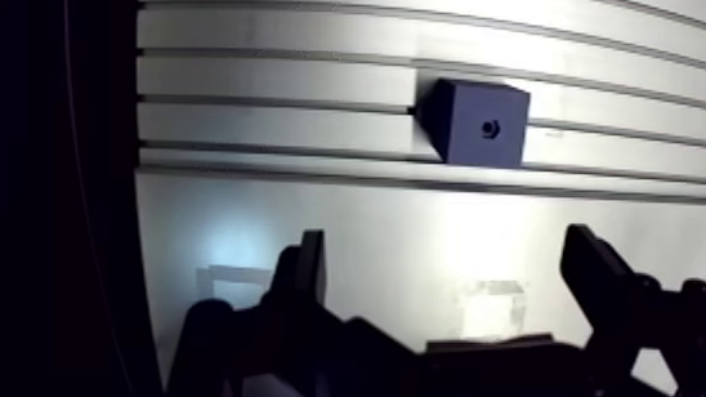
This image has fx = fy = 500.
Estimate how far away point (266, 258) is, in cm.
53.5
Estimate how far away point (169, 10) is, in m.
0.462
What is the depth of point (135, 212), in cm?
51.8
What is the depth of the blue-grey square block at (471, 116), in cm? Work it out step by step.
Physical size: about 7.4 cm
Endpoints: (467, 164), (475, 83)
Size in the image = sqrt((475 - 467)^2 + (164 - 83)^2) = 81 px
Depth = focal length * physical size / size in the image = 500 * 7.4 / 81 = 45.7 cm
